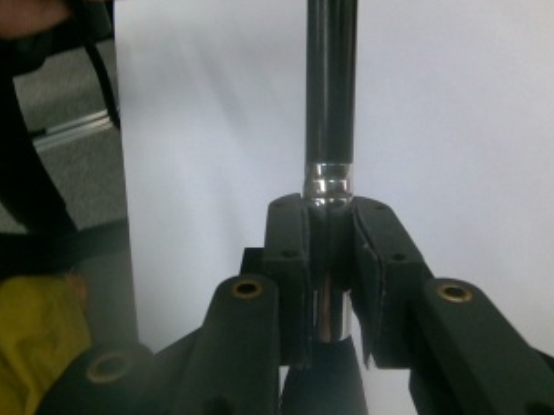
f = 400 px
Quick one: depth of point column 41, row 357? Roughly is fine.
0.31 m
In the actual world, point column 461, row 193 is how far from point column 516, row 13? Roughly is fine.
0.21 m
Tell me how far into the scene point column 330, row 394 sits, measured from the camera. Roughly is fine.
0.09 m
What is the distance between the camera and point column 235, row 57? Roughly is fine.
0.36 m
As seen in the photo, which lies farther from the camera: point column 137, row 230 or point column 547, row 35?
Point column 547, row 35
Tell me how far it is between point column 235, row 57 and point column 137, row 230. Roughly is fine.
0.19 m
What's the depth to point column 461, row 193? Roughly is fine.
0.26 m
